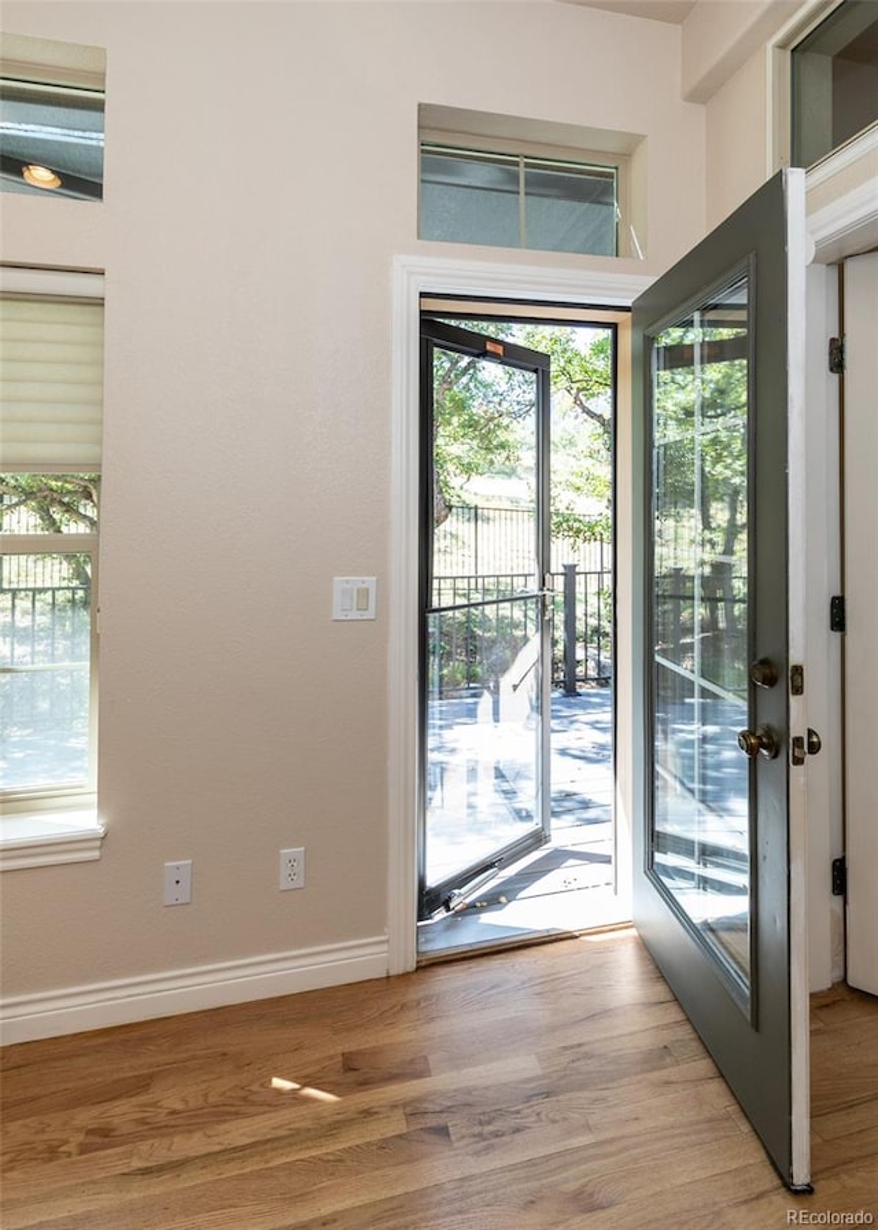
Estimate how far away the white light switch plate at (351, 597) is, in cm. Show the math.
Edge pixels: (331, 599), (376, 599)
Real span ~ 13.6 cm
Apparent span = 376 - 331 = 45 px
Focal length ~ 670 px
Distance from the camera = focal length * real span / apparent span = 670 * 13.6 / 45 = 202.5 cm
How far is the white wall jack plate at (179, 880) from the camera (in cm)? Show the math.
Edge pixels: (178, 860), (177, 906)
Real span ~ 13.2 cm
Apparent span = sqrt((178 - 177)**2 + (906 - 860)**2) = 46 px
Distance from the camera = focal length * real span / apparent span = 670 * 13.2 / 46 = 192.3 cm
